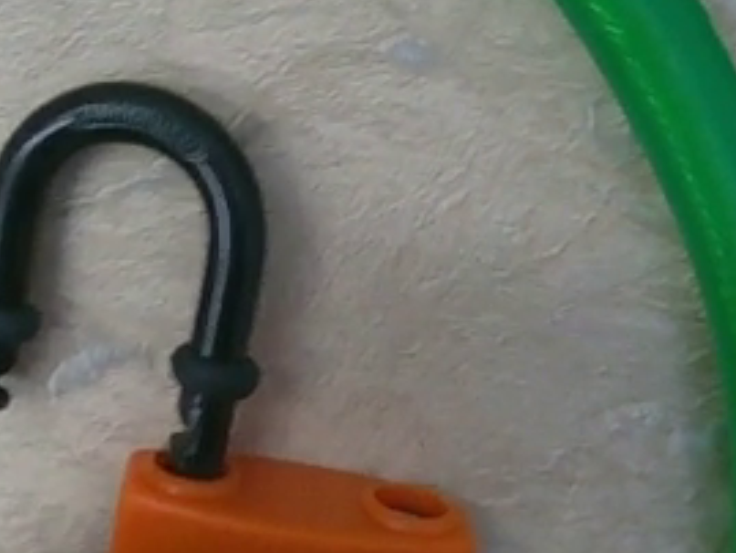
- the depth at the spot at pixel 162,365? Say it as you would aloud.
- Fourteen centimetres.
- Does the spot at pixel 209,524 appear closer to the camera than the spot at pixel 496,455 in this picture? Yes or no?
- Yes.
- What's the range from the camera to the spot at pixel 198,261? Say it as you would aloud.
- Fourteen centimetres.
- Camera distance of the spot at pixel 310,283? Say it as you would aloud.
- Fourteen centimetres.
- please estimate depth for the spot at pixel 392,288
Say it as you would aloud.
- Fourteen centimetres.
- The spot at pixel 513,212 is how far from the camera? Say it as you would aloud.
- Fourteen centimetres.
